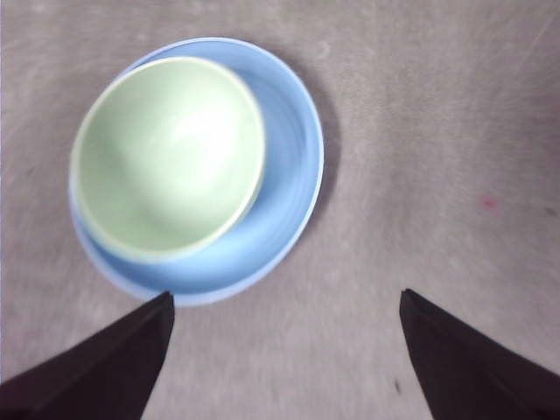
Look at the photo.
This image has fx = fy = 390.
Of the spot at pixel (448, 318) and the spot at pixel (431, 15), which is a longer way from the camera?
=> It would be the spot at pixel (431, 15).
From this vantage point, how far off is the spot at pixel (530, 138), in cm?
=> It's roughly 27.2 centimeters from the lens.
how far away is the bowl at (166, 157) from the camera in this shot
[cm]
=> That's 32.2 centimeters.
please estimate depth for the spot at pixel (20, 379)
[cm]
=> I'd say 7.6 centimeters.
